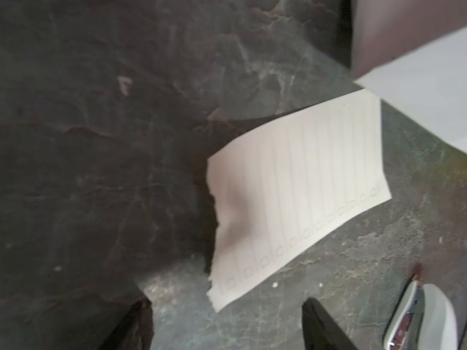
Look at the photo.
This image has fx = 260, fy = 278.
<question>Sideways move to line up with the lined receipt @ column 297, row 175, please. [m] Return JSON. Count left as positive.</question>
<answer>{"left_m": -0.037}</answer>
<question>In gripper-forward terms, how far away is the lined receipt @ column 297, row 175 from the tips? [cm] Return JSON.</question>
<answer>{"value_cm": 5.2}</answer>
